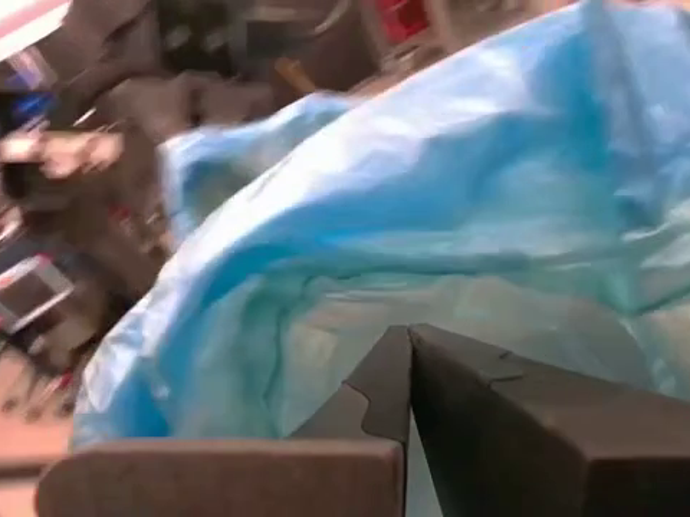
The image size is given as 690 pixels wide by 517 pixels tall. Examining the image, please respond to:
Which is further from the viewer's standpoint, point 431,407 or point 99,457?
point 431,407

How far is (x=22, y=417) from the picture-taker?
2.66 m

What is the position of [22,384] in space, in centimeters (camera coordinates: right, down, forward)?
(-205.5, 80.2, 301.3)

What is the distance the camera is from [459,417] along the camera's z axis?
6.9cm

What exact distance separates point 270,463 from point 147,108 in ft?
0.76

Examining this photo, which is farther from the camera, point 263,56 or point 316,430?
point 263,56

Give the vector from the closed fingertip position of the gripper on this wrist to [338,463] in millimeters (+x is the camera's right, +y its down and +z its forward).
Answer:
(-15, -4, -74)

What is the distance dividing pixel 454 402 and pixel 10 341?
111.12 inches

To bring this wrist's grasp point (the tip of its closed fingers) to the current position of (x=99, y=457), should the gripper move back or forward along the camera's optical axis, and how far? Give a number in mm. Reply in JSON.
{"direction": "back", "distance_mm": 73}

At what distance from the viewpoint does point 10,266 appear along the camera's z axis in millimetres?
2196

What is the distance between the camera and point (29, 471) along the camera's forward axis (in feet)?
1.84

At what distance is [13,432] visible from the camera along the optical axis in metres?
2.56

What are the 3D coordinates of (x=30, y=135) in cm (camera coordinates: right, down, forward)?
(-14.9, -5.8, 22.6)

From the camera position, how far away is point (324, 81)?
13.860 ft

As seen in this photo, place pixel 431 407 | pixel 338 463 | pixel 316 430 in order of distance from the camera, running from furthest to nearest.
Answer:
1. pixel 431 407
2. pixel 316 430
3. pixel 338 463

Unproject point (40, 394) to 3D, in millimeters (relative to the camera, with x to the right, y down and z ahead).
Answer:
(-1782, 798, 2770)

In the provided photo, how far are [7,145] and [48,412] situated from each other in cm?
286.9

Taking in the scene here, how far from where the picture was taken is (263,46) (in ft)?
0.87

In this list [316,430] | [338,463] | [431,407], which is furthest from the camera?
[431,407]

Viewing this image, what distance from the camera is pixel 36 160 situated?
0.748 feet

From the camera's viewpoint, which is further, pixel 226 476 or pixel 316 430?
pixel 316 430

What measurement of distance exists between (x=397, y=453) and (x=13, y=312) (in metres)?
2.69

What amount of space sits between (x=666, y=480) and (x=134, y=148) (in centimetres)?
24.4

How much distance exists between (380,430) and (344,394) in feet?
0.04

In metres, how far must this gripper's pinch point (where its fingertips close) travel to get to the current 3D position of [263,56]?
0.22

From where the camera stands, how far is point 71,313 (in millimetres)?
2449
